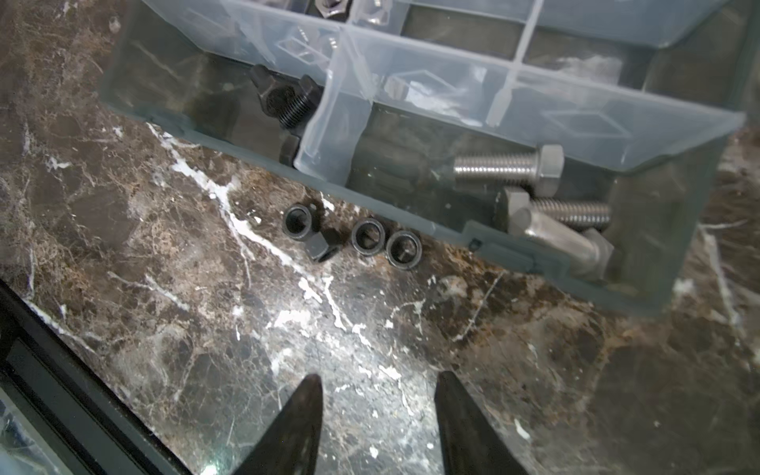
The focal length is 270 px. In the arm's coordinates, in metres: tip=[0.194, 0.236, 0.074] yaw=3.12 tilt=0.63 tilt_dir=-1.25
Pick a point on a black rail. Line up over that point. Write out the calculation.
Black rail: at (61, 391)
Spot straight below the gripper: (402, 339)
Offset right in the picture ≈ -0.266 m
Offset up in the picture ≈ -0.049 m
Picture right, in the arm's axes = (cos(yaw), sin(yaw)) = (cos(3.12), sin(3.12)) = (-1.000, 0.022)
Picture up, in the arm's axes = (-sin(yaw), cos(yaw)) = (-0.022, -1.000)
Move = offset right × picture right + offset up × picture up = -0.266 × (-1.000, 0.022) + (-0.049) × (-0.022, -1.000) = (0.267, 0.043) m
Target = tip + move = (0.194, 0.236) + (0.267, 0.043) = (0.461, 0.279) m
Length of the move = √(0.267² + 0.043²) = 0.270 m
Lined up to begin with (within 0.02 m)? 0.270 ≥ 0.02, so no
